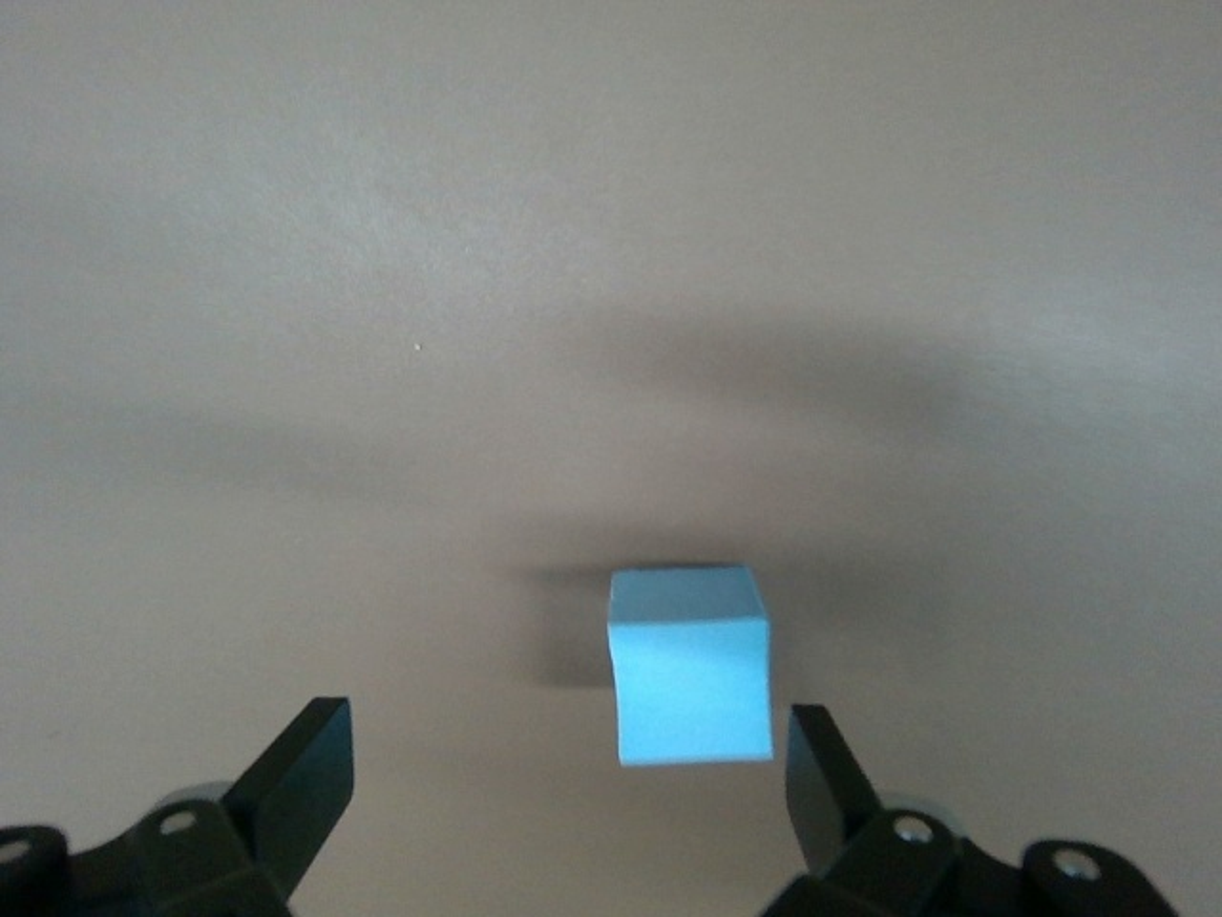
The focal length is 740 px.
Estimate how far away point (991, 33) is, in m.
0.28
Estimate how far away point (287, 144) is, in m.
0.30
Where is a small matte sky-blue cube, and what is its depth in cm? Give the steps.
Position in the image: (690, 625)
Edges: (686, 567), (694, 762)
Apparent size = √((694 - 686)² + (762 - 567)²) = 195 px
Actual size ≈ 8.0 cm
Distance from the camera = focal length · actual size / apparent size = 740 · 8.0 / 195 = 30.4 cm
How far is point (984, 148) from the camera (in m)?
0.29
